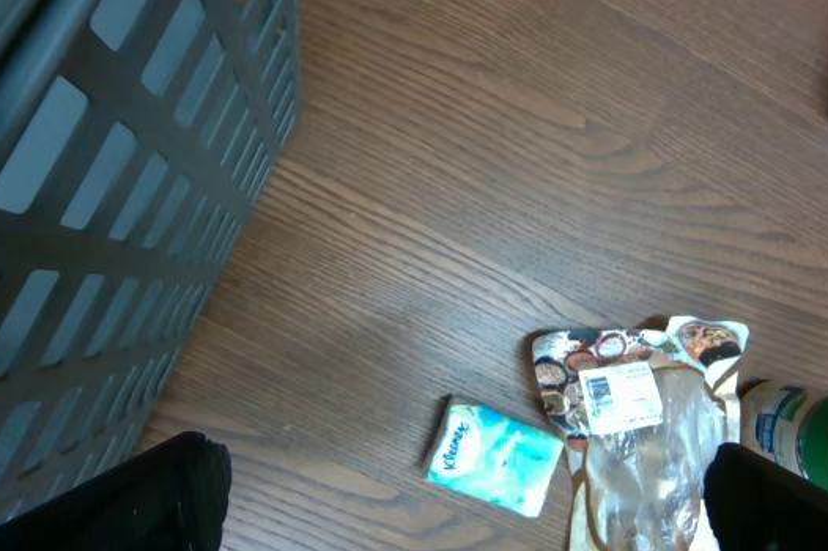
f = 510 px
<question>one word, left or right: which side of the grey basket located at 129,93 is the glossy teal tissue pack on in the picture?</question>
<answer>right</answer>
<question>If the gripper fingers can only open to 2 cm, is the glossy teal tissue pack too wide to fit between them? Answer yes or no.</question>
<answer>yes</answer>
<question>To be at the glossy teal tissue pack, must the grey basket located at 129,93 go farther from the camera or closer to it?</question>
<answer>farther</answer>
<question>Toward the grey basket located at 129,93, does the glossy teal tissue pack need to move up or down in the image?</question>
<answer>up</answer>
